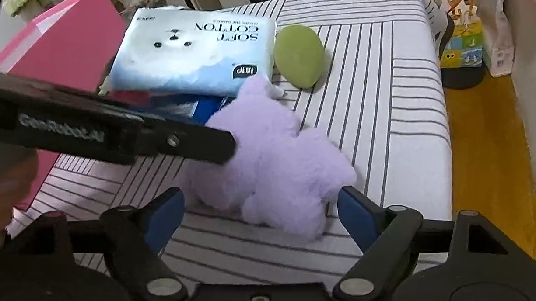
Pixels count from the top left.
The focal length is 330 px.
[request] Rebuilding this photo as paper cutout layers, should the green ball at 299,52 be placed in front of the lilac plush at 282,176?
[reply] no
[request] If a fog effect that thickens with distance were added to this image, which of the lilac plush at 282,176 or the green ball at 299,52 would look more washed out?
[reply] the green ball
